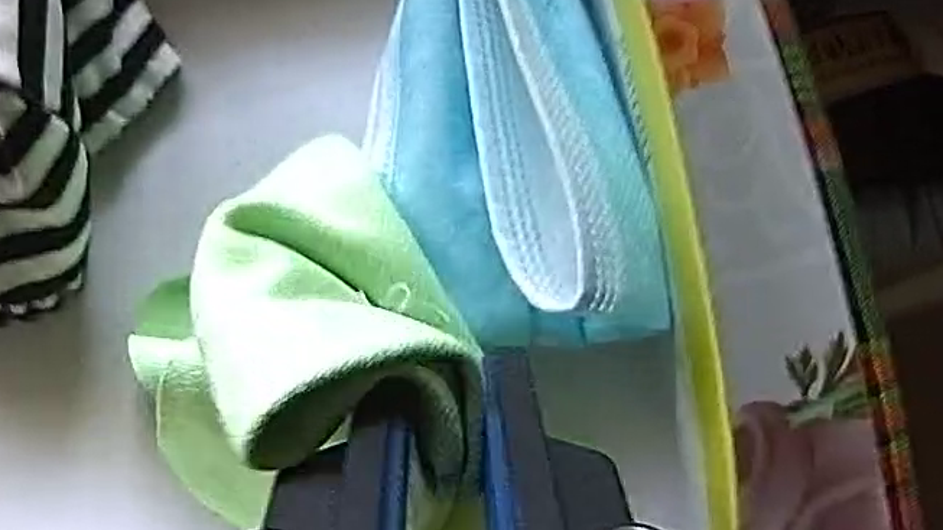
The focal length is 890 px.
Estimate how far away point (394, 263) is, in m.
0.132
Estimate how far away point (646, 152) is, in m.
0.139
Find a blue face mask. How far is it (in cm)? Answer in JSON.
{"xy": [503, 148], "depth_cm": 13.8}
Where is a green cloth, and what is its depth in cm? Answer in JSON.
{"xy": [309, 298], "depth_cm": 11.9}
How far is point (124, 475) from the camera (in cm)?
15.9
